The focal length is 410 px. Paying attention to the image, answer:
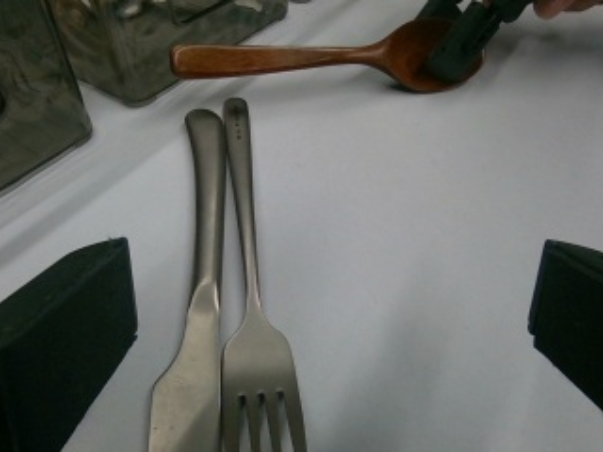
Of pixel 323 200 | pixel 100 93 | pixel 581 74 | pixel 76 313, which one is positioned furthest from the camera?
pixel 581 74

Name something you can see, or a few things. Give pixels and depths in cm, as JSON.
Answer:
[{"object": "wooden spoon", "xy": [291, 57], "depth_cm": 21.1}, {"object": "steel knife", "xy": [204, 281], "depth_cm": 14.9}]

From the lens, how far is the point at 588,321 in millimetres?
71

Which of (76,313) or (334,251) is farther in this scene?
(334,251)

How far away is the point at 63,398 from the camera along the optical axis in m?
0.065

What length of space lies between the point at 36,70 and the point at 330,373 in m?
0.162

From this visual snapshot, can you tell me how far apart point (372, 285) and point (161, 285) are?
3.16 inches

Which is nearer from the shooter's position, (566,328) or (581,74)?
(566,328)

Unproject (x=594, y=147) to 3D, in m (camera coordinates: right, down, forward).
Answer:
(0.163, -0.044, 0.228)

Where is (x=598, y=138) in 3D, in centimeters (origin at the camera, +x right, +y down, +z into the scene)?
(16.9, -5.0, 23.3)

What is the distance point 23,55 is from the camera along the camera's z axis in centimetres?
15.3

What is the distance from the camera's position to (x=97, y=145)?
196 millimetres

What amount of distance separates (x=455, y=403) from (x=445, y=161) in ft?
0.398

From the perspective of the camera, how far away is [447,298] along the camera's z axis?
15.9 cm

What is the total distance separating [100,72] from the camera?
0.684 feet

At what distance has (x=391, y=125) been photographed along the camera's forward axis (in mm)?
225

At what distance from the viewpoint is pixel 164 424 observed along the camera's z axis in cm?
12.2

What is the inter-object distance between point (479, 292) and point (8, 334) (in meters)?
0.154
